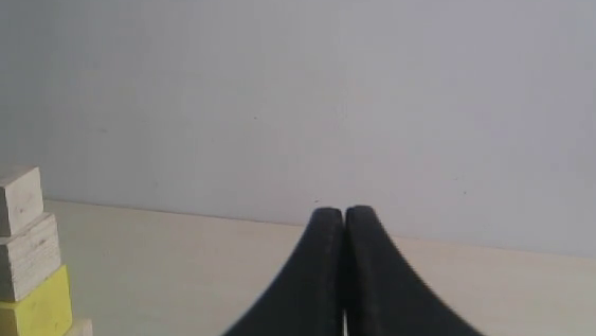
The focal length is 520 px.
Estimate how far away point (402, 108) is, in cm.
71.9
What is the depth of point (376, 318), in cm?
7.4
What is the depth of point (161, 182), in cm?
80.8
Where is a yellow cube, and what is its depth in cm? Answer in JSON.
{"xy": [34, 322], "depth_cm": 40.3}
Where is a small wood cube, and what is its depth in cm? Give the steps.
Position in the image: (22, 206)
Opposite edges: (21, 166), (21, 228)
Span in the image = 228 - 166 = 62 px
Physical span ~ 4.6 cm
Depth = focal length * physical span / span in the image = 520 * 4.6 / 62 = 38.6 cm
